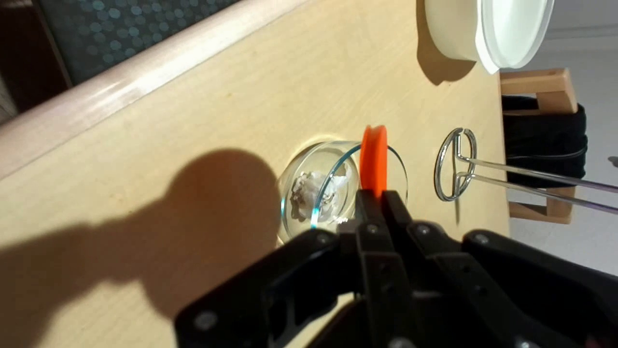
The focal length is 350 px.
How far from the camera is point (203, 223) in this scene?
1.116ft

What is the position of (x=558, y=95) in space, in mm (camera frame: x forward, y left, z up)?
(695, -484, 155)

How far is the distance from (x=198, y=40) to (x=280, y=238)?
0.739 feet

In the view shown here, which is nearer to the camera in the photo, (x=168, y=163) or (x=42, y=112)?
(x=42, y=112)

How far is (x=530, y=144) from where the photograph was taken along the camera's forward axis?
794 mm

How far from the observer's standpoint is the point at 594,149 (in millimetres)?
1477

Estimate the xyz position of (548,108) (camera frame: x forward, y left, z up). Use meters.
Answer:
(0.741, -0.493, 0.137)

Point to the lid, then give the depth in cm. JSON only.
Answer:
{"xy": [373, 160], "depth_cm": 16.9}

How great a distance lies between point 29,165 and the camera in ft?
0.800

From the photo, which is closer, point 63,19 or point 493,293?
point 493,293

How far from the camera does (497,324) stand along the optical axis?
7.5cm

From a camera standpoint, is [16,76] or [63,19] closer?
[63,19]

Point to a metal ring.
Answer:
(437, 171)

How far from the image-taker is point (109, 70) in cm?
27.5

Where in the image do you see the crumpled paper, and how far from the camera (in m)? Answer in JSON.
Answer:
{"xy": [306, 190], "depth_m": 0.390}

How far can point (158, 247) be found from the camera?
31.6 cm

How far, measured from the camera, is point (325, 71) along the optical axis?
39.8 centimetres

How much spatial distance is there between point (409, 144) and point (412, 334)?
49.1 cm

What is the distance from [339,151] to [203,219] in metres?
0.178

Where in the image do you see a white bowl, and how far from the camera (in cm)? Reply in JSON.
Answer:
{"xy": [514, 29], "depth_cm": 53.4}

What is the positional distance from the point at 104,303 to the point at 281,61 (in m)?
0.271
